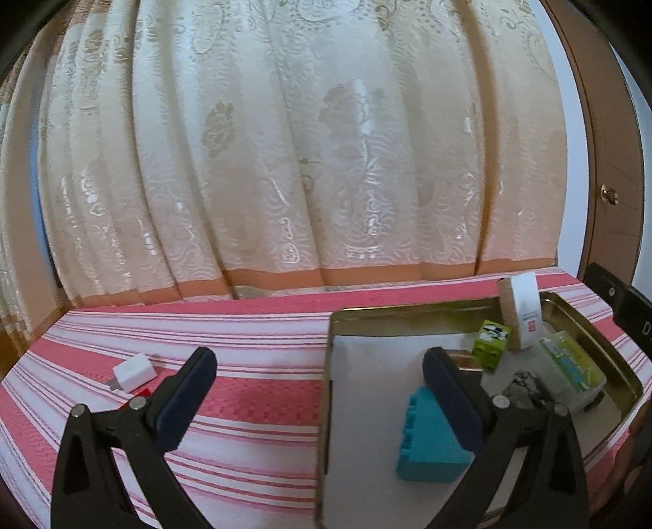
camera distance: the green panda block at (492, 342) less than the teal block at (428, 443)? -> Nope
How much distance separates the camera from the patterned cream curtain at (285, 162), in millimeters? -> 293
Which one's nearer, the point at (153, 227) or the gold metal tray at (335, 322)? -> gold metal tray at (335, 322)
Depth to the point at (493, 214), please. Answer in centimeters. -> 31.7
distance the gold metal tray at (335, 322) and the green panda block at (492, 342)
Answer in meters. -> 0.151
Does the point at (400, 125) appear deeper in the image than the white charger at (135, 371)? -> Yep
